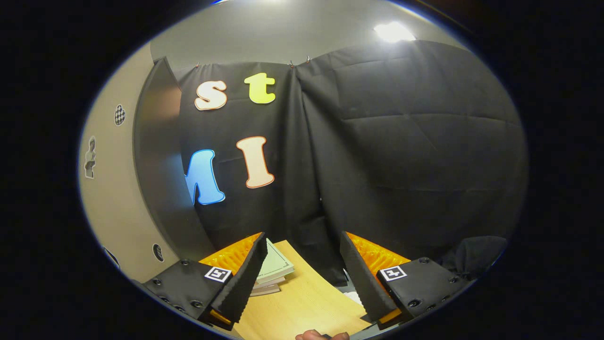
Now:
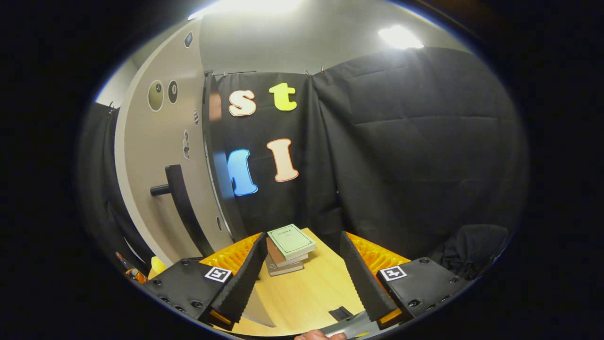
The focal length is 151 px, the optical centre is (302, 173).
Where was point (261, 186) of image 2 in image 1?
[229, 194]
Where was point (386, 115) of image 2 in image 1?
[382, 109]
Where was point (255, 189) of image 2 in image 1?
[221, 196]
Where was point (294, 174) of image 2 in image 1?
[269, 179]
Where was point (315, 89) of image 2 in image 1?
[299, 80]
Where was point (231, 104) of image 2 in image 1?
[198, 96]
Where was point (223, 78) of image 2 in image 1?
[195, 69]
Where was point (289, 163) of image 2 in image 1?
[262, 166]
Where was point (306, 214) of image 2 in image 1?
[285, 224]
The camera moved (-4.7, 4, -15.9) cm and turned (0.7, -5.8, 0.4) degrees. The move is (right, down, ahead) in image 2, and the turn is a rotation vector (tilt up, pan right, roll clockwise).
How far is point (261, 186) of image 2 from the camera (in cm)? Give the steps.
In image 1: (229, 194)
Lens distortion: too large to triangulate
Depth: about 93.2 cm
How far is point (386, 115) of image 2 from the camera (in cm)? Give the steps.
In image 1: (382, 109)
Lens distortion: too large to triangulate
Depth: about 68.7 cm
